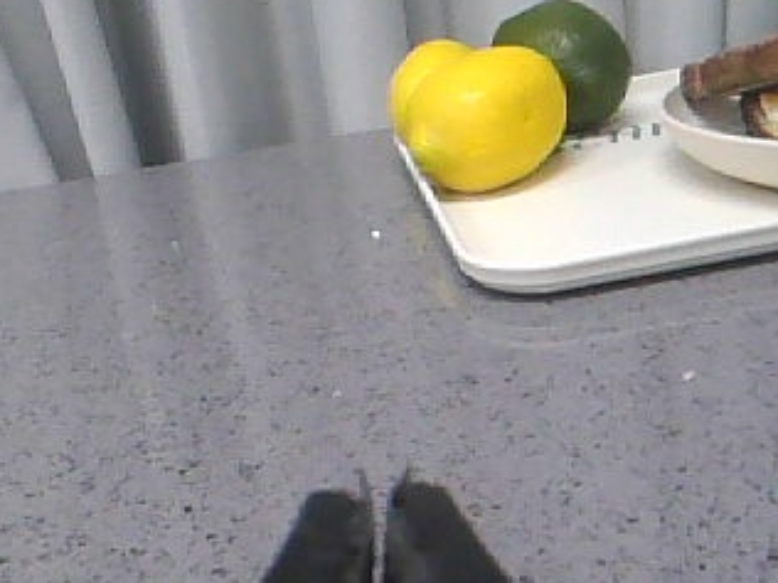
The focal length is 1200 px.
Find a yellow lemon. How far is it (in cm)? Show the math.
Pixel: (483, 116)
Edge pixels: (414, 155), (562, 81)
Size in the image = sqrt((562 - 414)^2 + (155 - 81)^2) = 165 px
True size: about 7.7 cm
Depth = focal length * true size / size in the image = 1200 * 7.7 / 165 = 56.0 cm
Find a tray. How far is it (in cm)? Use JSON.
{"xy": [621, 205], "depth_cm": 51.0}
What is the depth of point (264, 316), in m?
0.459
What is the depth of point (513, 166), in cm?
53.7
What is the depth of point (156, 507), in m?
0.334
